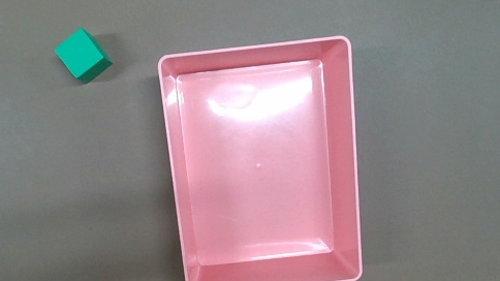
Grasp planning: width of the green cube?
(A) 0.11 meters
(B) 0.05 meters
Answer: (B) 0.05 meters
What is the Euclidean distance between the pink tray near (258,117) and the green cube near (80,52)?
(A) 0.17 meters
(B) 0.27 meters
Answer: (B) 0.27 meters
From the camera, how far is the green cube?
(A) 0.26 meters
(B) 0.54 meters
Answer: (B) 0.54 meters
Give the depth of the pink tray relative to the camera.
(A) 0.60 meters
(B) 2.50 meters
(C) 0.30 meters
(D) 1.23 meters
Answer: (A) 0.60 meters
